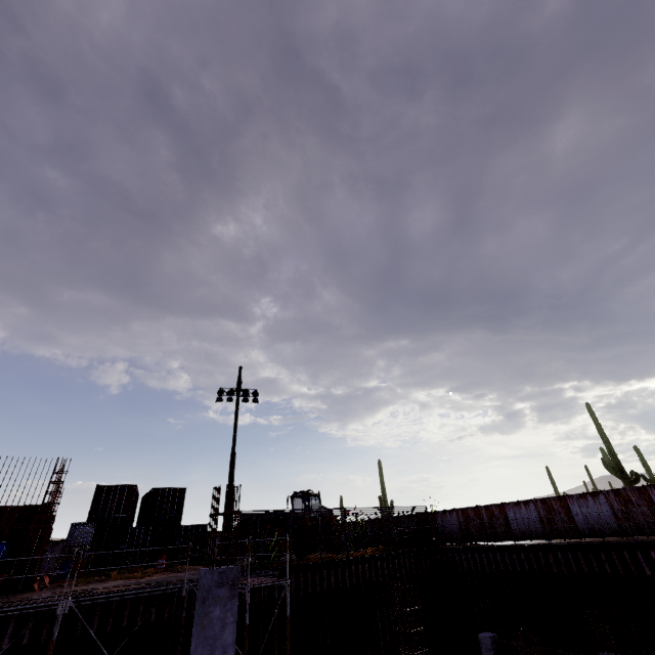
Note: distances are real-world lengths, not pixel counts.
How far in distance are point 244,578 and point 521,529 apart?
18282mm

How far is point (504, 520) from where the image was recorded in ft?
66.7

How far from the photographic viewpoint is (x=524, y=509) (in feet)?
70.5

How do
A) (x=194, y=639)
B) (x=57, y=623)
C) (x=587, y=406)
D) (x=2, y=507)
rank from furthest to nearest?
1. (x=587, y=406)
2. (x=2, y=507)
3. (x=57, y=623)
4. (x=194, y=639)

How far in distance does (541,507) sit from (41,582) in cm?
2866

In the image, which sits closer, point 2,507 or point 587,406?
point 2,507

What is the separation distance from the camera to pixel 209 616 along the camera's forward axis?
5.86 metres

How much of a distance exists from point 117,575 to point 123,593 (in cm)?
793

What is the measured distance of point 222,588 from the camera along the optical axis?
616 cm

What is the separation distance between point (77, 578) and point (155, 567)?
586cm

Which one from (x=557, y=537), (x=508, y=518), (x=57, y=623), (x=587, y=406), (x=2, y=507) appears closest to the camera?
(x=57, y=623)

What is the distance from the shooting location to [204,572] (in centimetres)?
636

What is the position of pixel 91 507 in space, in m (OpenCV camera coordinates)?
(-15.44, 11.76, 21.44)

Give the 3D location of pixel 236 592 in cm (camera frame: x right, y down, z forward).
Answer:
(-173, 506, 626)

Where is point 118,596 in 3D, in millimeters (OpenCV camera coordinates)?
(-8303, 10658, 12992)

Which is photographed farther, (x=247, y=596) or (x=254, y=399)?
(x=254, y=399)

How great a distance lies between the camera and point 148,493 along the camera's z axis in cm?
2566

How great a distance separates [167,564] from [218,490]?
65.8 ft

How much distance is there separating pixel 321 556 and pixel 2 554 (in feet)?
51.3

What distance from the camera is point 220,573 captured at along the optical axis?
246 inches

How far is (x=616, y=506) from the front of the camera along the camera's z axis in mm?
17922

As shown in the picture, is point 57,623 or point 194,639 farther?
point 57,623

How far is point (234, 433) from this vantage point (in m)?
20.1
